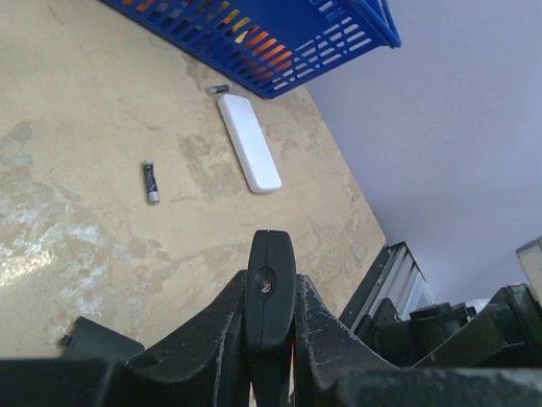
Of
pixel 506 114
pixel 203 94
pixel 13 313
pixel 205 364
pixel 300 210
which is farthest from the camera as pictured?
pixel 506 114

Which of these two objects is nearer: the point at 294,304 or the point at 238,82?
the point at 294,304

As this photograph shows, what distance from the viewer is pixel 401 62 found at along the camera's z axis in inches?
27.55

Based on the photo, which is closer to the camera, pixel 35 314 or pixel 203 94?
pixel 35 314

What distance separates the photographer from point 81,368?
0.03 m

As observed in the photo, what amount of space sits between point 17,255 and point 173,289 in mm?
126

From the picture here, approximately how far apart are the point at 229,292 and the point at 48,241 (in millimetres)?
235

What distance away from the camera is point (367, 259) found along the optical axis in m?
0.68

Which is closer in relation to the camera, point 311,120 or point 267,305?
point 267,305

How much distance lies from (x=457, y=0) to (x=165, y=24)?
1.510 feet

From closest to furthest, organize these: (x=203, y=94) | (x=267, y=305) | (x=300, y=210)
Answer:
1. (x=267, y=305)
2. (x=203, y=94)
3. (x=300, y=210)

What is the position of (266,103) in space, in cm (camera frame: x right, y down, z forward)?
(-0.6, -15.1, 62.3)

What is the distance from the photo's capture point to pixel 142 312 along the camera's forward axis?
0.33 meters

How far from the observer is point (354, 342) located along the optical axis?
0.08 metres

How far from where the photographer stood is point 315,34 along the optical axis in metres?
0.50

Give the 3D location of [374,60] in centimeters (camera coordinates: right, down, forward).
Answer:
(18.6, -25.7, 72.2)

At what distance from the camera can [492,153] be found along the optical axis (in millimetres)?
672

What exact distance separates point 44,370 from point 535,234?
0.81 meters

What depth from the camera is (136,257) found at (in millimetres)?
351

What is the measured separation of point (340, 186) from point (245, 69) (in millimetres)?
264

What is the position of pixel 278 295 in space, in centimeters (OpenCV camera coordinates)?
(0.2, 2.4, 10.4)

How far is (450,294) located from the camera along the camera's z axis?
0.79 meters

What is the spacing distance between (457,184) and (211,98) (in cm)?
46.6
